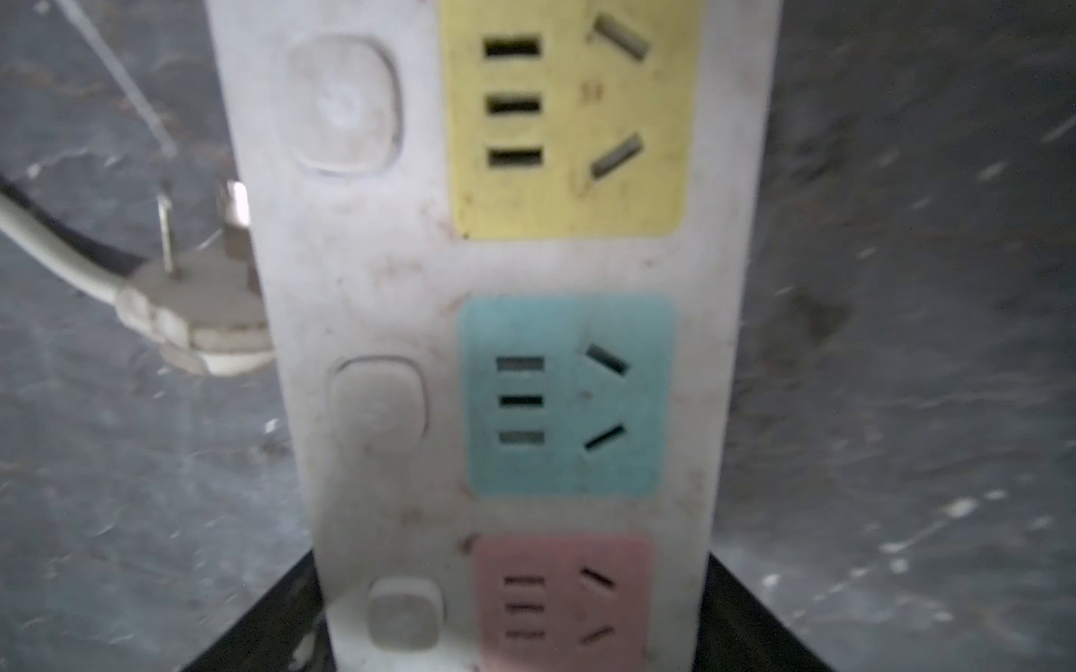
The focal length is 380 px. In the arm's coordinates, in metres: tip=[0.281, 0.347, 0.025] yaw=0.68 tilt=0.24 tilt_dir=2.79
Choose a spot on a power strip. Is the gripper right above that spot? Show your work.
Power strip: at (499, 402)
Where the gripper would land: (511, 550)
Offset right in the image ≈ 0.001 m
Offset up in the image ≈ 0.047 m
Image right, in the arm's axes = (cos(yaw), sin(yaw)) = (cos(0.68), sin(0.68)) = (0.778, 0.629)
Image up, in the arm's axes = (-sin(yaw), cos(yaw)) = (-0.629, 0.778)
Move = offset right * image right + offset up * image up = 0.001 * (0.778, 0.629) + 0.047 * (-0.629, 0.778) = (-0.029, 0.037) m
Target = tip + move = (0.281, 0.347) + (-0.029, 0.037) = (0.252, 0.384) m
Distance to move = sqrt((-0.029)^2 + 0.037^2) = 0.047 m
Lined up (within 0.02 m)? 0.047 >= 0.02, so no
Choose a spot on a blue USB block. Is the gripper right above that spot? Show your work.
Blue USB block: at (565, 360)
Where the gripper would land: (511, 550)
Offset right in the image ≈ 0.011 m
Offset up in the image ≈ 0.054 m
Image right, in the arm's axes = (cos(yaw), sin(yaw)) = (cos(0.68), sin(0.68)) = (0.778, 0.629)
Image up, in the arm's axes = (-sin(yaw), cos(yaw)) = (-0.629, 0.778)
Move = offset right * image right + offset up * image up = 0.011 * (0.778, 0.629) + 0.054 * (-0.629, 0.778) = (-0.025, 0.049) m
Target = tip + move = (0.281, 0.347) + (-0.025, 0.049) = (0.256, 0.396) m
Distance to move = sqrt((-0.025)^2 + 0.049^2) = 0.055 m
Lined up (within 0.02 m)? 0.055 >= 0.02, so no
